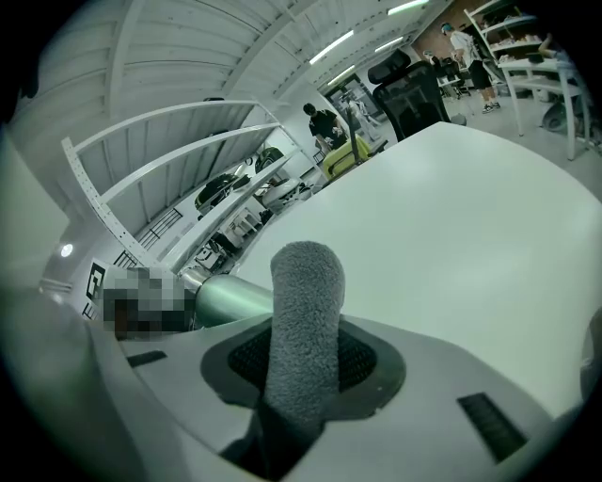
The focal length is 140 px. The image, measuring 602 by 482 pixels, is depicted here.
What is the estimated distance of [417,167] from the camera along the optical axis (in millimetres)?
200

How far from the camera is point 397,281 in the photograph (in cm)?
11.8

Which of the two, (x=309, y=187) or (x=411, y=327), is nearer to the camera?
(x=411, y=327)

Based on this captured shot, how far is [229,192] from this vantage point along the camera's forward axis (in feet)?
2.57

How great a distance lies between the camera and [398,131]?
823mm

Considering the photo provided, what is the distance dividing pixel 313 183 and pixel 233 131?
92.1 cm

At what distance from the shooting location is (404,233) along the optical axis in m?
0.14

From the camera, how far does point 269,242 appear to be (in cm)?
51.8

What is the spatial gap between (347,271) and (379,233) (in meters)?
0.07

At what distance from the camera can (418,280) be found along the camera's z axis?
0.10 m

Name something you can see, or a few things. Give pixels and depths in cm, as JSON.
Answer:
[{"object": "rolled dark grey fuzzy cloth", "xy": [304, 302], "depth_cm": 6.7}]

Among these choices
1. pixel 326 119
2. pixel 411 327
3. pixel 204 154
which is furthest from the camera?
pixel 326 119

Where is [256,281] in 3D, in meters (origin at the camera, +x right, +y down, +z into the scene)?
(-0.124, 0.101, 0.355)

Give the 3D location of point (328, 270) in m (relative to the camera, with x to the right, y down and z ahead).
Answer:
(0.014, 0.016, 0.078)

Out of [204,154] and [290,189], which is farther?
[290,189]

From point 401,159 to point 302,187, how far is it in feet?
3.91

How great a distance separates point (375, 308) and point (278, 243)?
14.08 inches

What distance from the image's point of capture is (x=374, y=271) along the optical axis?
0.14 meters
